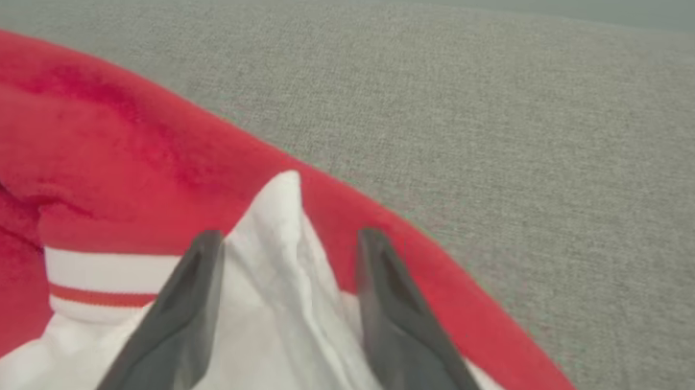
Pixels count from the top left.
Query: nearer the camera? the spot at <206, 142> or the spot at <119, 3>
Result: I'd say the spot at <206, 142>.
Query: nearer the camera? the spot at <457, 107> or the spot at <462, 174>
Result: I'd say the spot at <462, 174>.
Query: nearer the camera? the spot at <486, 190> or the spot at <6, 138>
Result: I'd say the spot at <6, 138>.
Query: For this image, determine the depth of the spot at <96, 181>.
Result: Estimated at 116 mm.
